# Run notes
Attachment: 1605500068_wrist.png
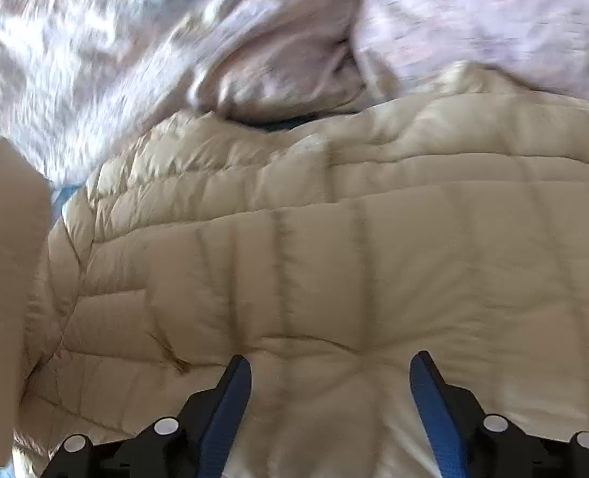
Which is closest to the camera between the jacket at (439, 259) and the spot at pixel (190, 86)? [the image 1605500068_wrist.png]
jacket at (439, 259)

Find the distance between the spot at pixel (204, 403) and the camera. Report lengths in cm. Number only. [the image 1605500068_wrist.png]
8.3

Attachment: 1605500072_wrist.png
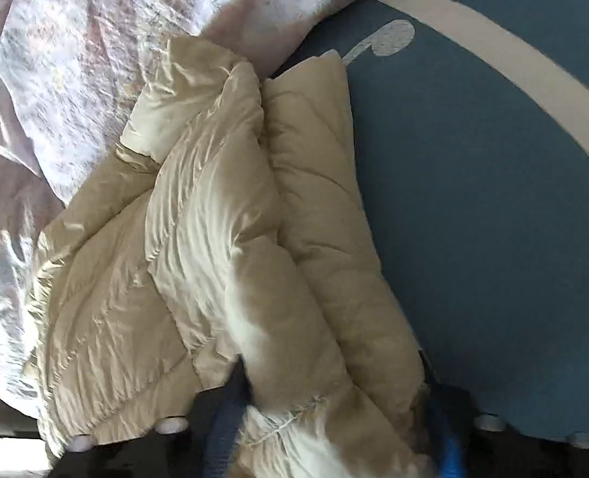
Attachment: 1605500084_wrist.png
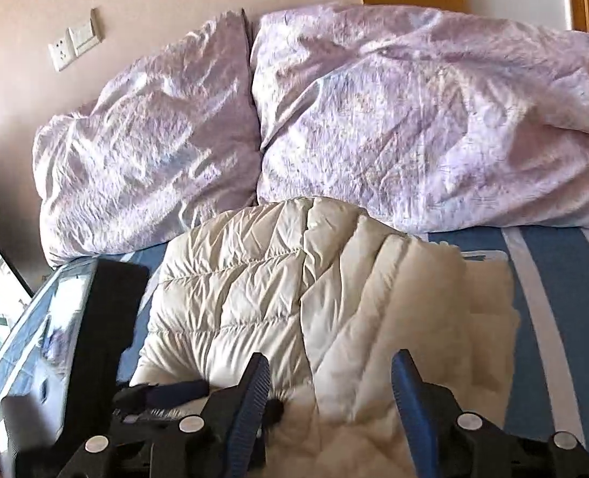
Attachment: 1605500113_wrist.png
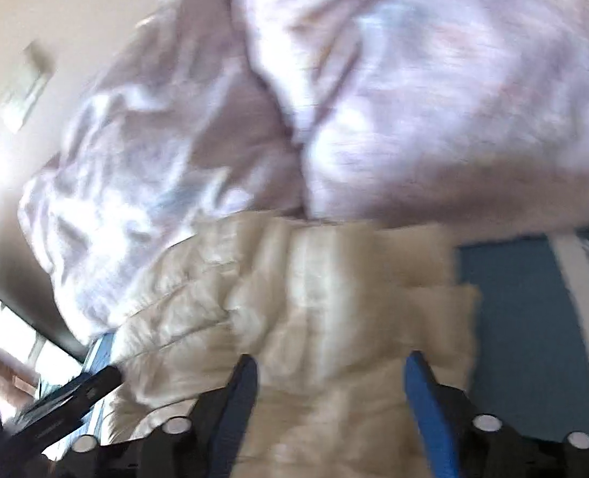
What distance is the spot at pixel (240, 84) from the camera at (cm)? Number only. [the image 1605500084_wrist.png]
46.9

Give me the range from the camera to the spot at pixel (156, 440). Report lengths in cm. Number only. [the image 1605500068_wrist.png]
6.4

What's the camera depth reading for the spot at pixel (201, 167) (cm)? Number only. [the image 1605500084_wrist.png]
51.4

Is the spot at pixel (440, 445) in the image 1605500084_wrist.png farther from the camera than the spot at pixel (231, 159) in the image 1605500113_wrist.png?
Nope.

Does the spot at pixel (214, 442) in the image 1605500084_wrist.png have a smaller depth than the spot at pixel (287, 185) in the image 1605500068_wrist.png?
Yep.

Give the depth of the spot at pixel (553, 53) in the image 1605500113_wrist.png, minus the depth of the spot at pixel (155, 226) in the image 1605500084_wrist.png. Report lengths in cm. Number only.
-38.1

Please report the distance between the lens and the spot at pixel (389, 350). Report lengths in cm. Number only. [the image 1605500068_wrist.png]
14.0

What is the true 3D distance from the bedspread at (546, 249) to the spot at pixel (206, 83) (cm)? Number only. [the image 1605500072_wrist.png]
16.7

